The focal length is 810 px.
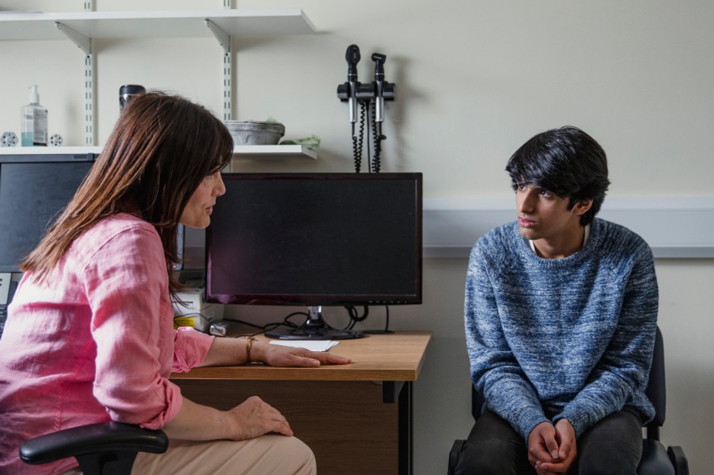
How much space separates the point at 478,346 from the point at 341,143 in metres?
0.80

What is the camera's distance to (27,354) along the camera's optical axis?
128cm

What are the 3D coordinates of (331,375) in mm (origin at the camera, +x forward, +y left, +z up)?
(1686, 54, -290)

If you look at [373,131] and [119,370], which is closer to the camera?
[119,370]

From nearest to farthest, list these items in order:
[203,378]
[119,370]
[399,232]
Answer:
[119,370]
[203,378]
[399,232]

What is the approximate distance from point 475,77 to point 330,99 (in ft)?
1.41

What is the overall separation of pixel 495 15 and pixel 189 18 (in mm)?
866

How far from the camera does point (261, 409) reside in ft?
4.80

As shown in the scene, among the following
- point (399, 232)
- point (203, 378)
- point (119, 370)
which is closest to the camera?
point (119, 370)

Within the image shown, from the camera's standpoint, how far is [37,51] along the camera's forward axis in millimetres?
2512

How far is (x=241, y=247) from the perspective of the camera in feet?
7.09

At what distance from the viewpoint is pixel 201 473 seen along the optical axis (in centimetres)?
134

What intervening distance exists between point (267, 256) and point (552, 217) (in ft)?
2.53

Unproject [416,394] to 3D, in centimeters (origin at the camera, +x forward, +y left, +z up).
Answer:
(240, -18, -47)

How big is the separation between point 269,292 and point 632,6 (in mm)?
1290

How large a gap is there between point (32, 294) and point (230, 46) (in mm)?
1312

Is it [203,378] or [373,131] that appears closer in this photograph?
[203,378]

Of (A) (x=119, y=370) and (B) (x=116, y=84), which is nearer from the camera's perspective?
(A) (x=119, y=370)

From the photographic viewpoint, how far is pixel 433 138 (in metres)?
2.35

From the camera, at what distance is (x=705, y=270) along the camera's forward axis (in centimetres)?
225

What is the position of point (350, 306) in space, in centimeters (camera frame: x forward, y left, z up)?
(219, 2, -19)

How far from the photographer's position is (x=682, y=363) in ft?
7.47

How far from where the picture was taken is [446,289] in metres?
2.37
